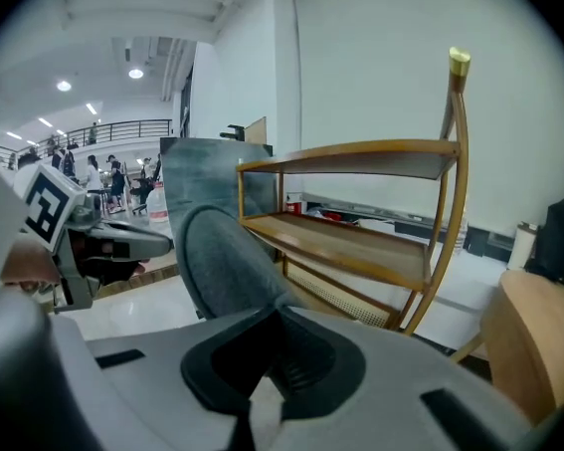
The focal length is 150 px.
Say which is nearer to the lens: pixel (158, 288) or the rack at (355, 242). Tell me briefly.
The rack at (355, 242) is closer.

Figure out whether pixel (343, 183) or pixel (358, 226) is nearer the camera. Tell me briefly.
Pixel (358, 226) is nearer the lens.

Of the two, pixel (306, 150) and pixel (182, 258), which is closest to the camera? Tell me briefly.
Pixel (182, 258) sits closer.

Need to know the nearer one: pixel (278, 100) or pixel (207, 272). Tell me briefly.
It's pixel (207, 272).

